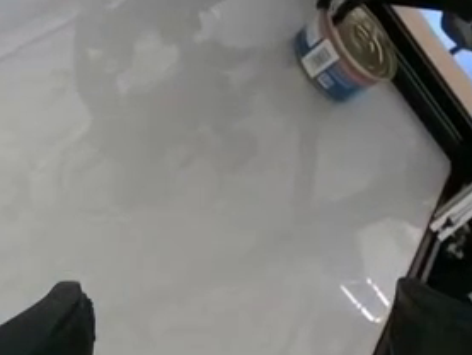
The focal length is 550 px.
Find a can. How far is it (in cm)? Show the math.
Pixel: (345, 53)
Endpoints: (322, 10), (365, 88)
Span in the image = sqrt((365 - 322)^2 + (88 - 10)^2) = 89 px
Actual span: about 7.4 cm
Distance from the camera = focal length * actual span / span in the image = 550 * 7.4 / 89 = 45.7 cm
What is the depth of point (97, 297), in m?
0.28
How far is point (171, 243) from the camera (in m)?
0.33
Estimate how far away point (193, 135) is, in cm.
36.8
